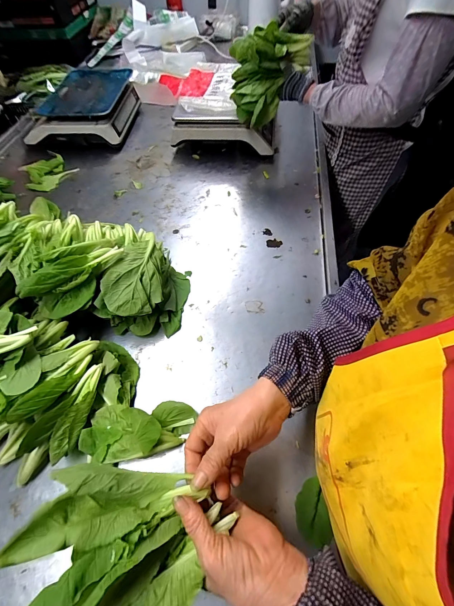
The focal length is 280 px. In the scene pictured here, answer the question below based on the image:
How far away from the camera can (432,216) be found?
0.242 meters

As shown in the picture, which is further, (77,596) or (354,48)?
(354,48)

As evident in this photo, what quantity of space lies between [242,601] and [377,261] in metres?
0.352

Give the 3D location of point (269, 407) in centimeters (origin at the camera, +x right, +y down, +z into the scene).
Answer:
(4.7, 11.6, 30.5)

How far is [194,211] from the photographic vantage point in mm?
724

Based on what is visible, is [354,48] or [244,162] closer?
[354,48]

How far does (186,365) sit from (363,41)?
30.78 inches

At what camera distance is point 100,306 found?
472 mm

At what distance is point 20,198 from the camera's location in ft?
2.671

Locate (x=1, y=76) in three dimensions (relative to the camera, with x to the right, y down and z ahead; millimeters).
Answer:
(-1006, -1010, 1231)

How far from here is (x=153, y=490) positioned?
0.285m

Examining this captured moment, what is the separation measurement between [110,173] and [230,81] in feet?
1.545

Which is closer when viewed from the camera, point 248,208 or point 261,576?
point 261,576

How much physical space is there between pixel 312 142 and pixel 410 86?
34.9 centimetres

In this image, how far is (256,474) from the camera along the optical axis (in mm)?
401

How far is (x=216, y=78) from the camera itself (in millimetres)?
891

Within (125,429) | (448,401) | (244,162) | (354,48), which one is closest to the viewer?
(448,401)

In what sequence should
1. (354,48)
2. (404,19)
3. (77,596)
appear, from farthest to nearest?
(354,48) → (404,19) → (77,596)

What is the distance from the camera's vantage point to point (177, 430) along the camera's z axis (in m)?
0.436

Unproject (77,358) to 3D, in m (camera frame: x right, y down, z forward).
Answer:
(-0.230, 0.086, 0.425)

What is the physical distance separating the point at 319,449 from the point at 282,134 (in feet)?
3.006

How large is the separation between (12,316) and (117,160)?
0.683 m

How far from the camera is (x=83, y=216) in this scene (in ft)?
2.465
